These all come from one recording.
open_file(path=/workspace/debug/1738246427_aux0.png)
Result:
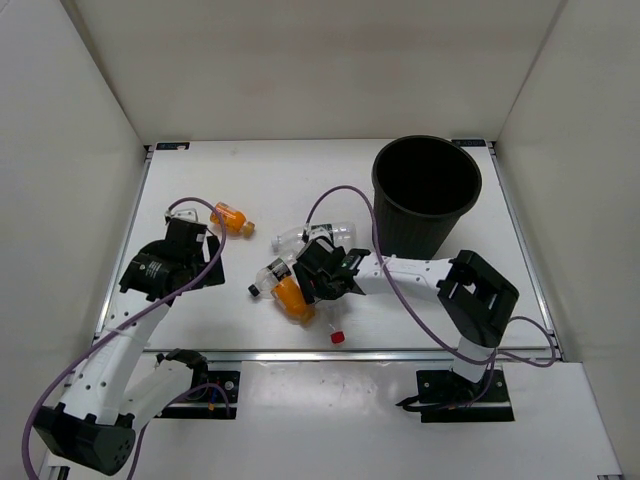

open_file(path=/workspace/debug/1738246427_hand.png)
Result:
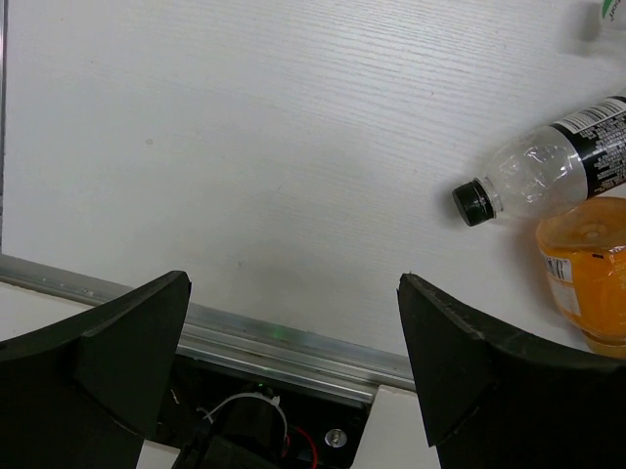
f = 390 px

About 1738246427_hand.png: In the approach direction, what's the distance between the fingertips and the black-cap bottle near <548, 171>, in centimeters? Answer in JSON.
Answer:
{"answer_cm": 10.0}
